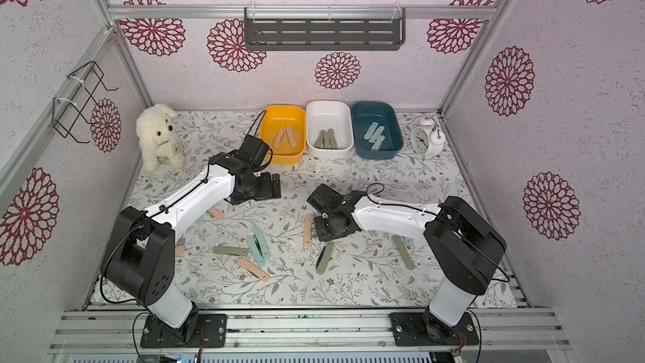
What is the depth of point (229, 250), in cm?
89.5
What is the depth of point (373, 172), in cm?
105.6
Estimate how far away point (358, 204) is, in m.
0.651
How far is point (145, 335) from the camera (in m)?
0.745
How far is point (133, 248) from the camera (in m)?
0.490
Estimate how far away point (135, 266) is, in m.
0.462
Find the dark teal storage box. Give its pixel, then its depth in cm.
(365, 114), 119.1 cm
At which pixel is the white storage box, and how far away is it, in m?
(324, 114), 1.217 m
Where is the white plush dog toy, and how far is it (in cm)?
(157, 137), 93.0 cm
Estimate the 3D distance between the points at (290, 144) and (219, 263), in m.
0.465
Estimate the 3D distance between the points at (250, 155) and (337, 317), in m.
0.476
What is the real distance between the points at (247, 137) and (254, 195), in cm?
15.4
